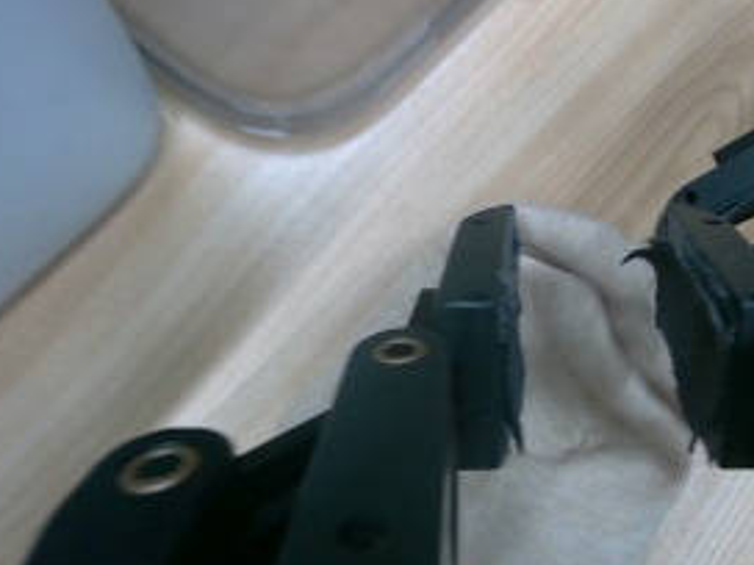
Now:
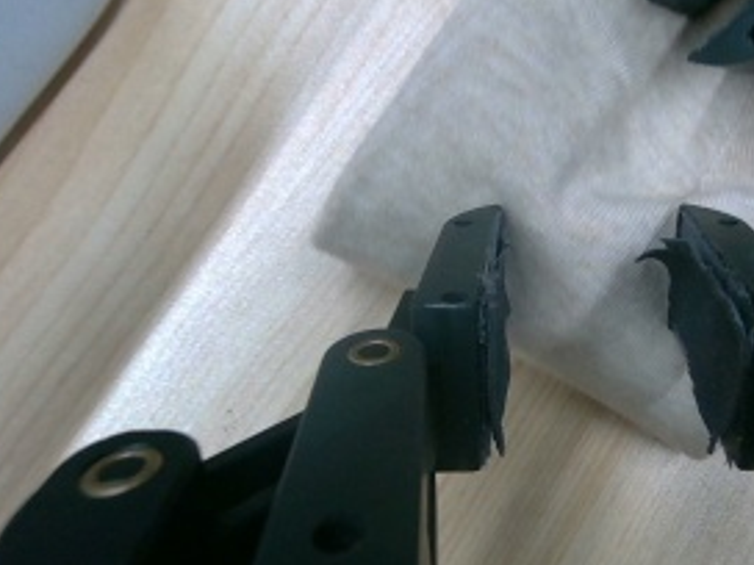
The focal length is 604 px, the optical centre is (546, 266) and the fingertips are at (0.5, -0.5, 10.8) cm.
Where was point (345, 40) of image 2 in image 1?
[325, 239]
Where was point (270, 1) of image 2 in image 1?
[266, 201]
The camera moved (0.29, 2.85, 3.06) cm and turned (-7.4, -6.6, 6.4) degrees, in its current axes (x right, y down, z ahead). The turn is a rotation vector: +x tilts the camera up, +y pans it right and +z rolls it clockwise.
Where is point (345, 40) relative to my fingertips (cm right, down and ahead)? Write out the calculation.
Same point in image 1: (325, 239)
Lens distortion: small
With the camera's turn undone = (325, 239) rotated by (7.4, 6.6, -6.4) degrees = (393, 183)
Parallax in y = 183 - 40 = 143 px
Pixels from centre = 183 - 266 = -83 px
Depth = (focal length × move down - pixels from centre × move ahead) / parallax = (604 × 2.85 - (-83) × 3.06) / 143 = (1721.4 - (-253.98)) / 143 = 1975.38 / 143 = 13.8 cm
Right of the camera = (x - centre x) × depth / focal length = (345 - 546) × 13.8 / 604 = -4.6 cm
Down from the camera = (y - centre y) × depth / focal length = (40 - 266) × 13.8 / 604 = -5.2 cm
From the fingertips = (right, down, depth) - fingertips = (-4.6, -5.2, 13.8) - (0.5, -0.5, 10.8) = (-5.1, -4.7, 3.0) cm
Would closing now pinch that exact spot? no
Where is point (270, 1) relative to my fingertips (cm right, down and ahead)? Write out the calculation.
Same point in image 1: (266, 201)
Lens distortion: small
With the camera's turn undone = (266, 201) rotated by (7.4, 6.6, -6.4) degrees = (333, 153)
Parallax in y = 153 - 1 = 152 px
Pixels from centre = 153 - 266 = -113 px
Depth = (focal length × move down - pixels from centre × move ahead) / parallax = (604 × 2.85 - (-113) × 3.06) / 152 = (1721.4 - (-345.78)) / 152 = 2067.18 / 152 = 13.6 cm
Right of the camera = (x - centre x) × depth / focal length = (270 - 546) × 13.6 / 604 = -6.2 cm
Down from the camera = (y - centre y) × depth / focal length = (1 - 266) × 13.6 / 604 = -6.0 cm
From the fingertips = (right, down, depth) - fingertips = (-6.2, -6.0, 13.6) - (0.5, -0.5, 10.8) = (-6.7, -5.5, 2.8) cm
Would closing now pinch that exact spot? no
